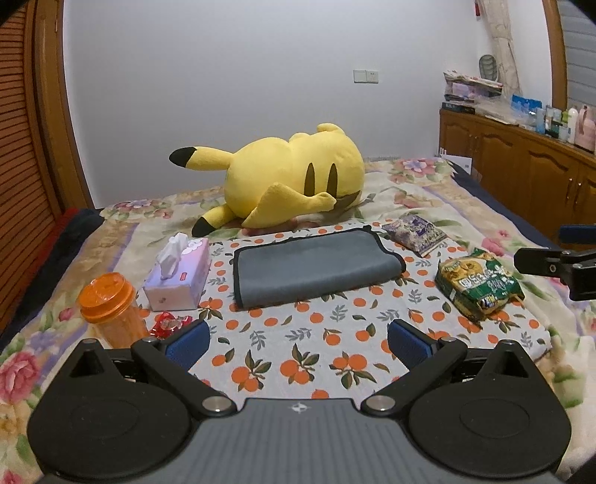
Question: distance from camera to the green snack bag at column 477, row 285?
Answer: 38.8 centimeters

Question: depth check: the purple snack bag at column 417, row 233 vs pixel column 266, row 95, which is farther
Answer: pixel column 266, row 95

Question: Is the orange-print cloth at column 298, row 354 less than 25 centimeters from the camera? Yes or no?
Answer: no

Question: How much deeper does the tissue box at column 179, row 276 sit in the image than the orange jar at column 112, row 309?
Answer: 16.6 centimeters

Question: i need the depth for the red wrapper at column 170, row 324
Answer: 40.1 centimeters

